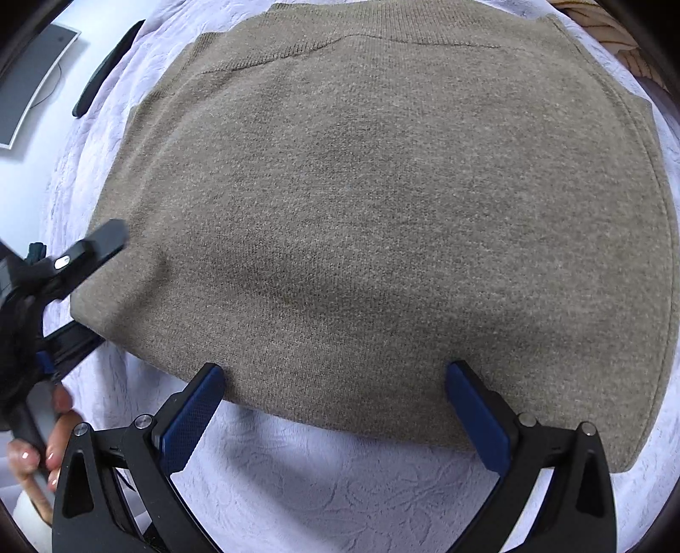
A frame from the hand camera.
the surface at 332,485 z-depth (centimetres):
10
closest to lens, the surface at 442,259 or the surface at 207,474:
surface at 442,259
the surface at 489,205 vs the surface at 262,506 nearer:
surface at 489,205
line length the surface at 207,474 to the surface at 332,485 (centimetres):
9
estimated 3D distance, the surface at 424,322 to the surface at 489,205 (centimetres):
5
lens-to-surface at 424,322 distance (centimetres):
9
